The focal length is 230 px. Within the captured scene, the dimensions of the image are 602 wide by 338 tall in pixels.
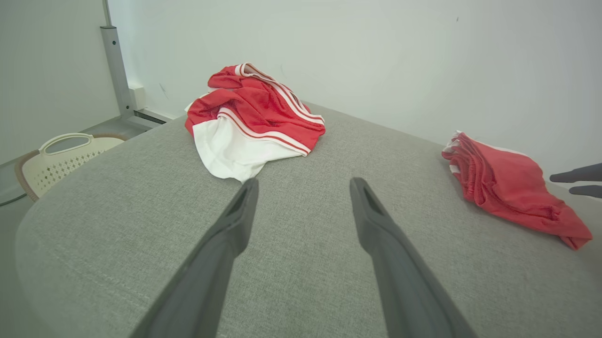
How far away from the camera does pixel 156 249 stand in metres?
0.203

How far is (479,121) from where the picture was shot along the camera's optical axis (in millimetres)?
599

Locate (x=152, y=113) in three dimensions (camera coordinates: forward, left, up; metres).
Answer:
(0.912, 0.613, 0.268)

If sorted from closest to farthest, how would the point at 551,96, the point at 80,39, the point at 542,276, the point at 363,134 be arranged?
1. the point at 542,276
2. the point at 363,134
3. the point at 551,96
4. the point at 80,39

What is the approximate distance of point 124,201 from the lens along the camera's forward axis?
233 mm

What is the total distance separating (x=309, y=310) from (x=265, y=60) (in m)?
0.706

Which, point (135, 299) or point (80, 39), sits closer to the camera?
point (135, 299)

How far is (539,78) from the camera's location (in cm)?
51.2

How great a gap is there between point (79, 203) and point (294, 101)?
31.4 centimetres

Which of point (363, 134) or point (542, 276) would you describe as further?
point (363, 134)

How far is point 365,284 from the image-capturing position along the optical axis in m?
0.203

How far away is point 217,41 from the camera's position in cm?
70.8

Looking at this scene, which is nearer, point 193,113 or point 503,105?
point 193,113

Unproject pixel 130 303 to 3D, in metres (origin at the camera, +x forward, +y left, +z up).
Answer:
(0.179, 0.142, -0.103)

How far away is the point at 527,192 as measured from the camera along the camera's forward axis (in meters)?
0.296

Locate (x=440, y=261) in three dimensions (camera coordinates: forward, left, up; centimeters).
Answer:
(22.8, -14.1, -8.5)

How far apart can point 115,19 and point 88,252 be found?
3.127 ft

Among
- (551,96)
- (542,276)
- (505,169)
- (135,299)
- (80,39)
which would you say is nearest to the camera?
(135,299)

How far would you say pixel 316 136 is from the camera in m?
0.349

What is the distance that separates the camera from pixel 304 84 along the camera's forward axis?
0.693 m

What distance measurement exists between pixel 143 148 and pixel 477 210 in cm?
45.5

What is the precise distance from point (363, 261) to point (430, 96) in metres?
0.572

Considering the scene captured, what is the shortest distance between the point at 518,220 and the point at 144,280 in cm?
41.9
